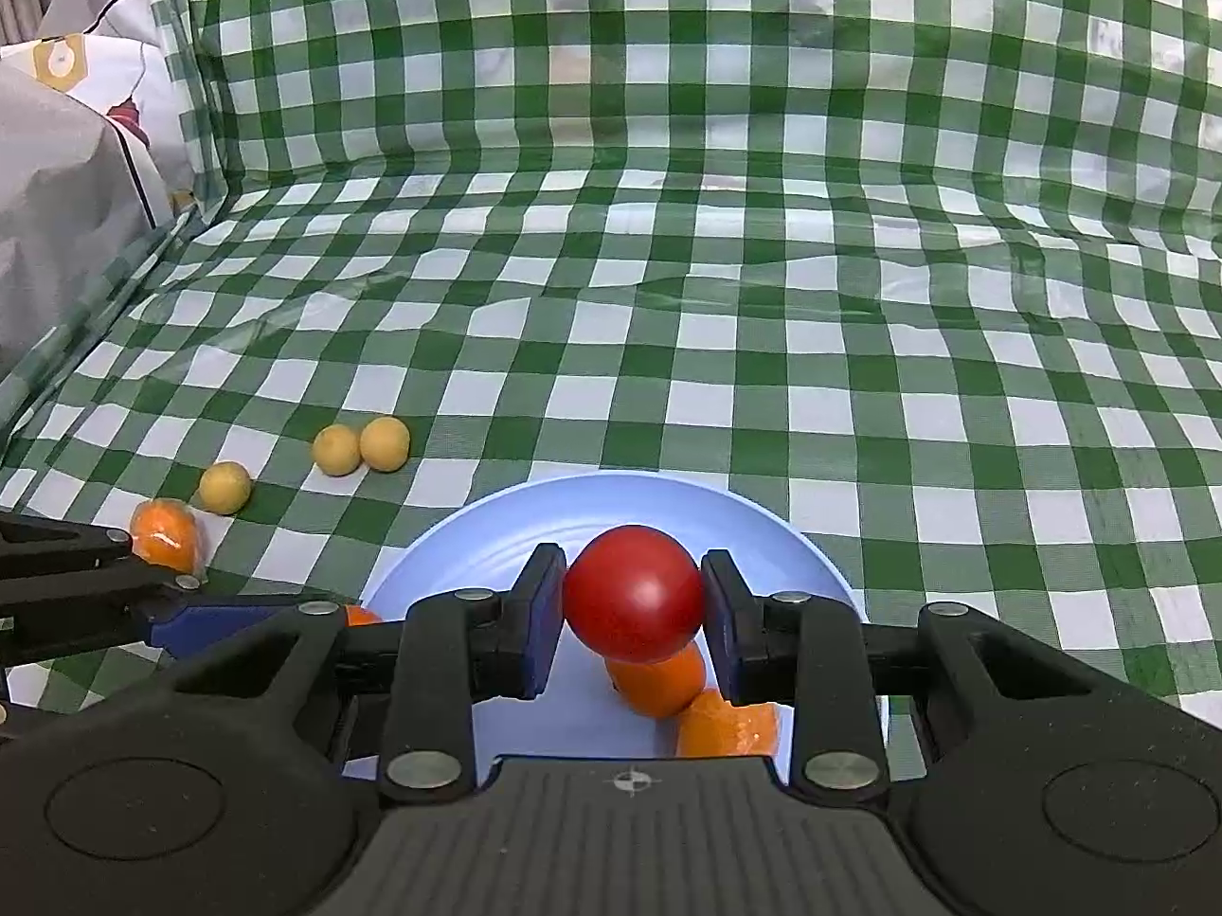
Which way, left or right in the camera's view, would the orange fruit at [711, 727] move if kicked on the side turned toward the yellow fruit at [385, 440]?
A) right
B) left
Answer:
A
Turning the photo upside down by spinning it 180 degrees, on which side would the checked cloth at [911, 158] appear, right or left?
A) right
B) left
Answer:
B
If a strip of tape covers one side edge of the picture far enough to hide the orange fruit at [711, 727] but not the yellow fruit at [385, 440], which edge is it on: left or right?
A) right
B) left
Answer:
A
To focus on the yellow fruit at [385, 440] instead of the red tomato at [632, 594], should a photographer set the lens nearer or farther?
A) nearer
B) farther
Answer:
B
